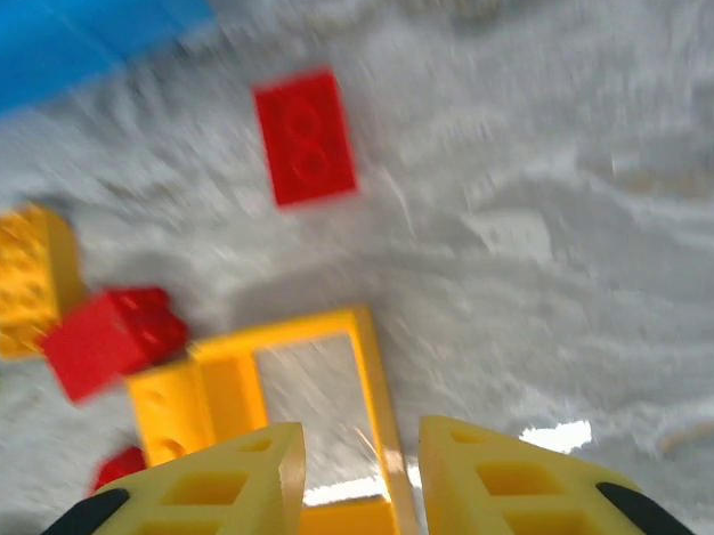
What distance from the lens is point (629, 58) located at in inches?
6.70

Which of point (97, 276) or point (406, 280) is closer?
point (406, 280)

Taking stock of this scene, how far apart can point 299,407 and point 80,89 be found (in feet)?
0.580

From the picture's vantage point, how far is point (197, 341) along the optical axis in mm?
197

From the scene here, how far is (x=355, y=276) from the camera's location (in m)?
0.186

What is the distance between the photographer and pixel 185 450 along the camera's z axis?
16.8cm

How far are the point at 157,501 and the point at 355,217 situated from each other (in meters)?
0.139

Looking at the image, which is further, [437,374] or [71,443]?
[71,443]

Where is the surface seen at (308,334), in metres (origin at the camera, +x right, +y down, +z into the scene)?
(-0.017, 0.023, 0.155)

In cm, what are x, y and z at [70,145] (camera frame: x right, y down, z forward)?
(-13.4, -5.7, 20.6)

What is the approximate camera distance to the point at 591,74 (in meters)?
0.172

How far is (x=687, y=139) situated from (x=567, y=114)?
0.146 feet

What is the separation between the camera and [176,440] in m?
0.167

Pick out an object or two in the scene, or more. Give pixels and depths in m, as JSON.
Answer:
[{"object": "red brick", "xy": [306, 136], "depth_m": 0.166}]

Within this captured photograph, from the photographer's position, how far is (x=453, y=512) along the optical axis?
0.211ft

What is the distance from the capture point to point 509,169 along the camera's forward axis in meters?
0.177

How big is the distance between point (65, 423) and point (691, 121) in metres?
0.296
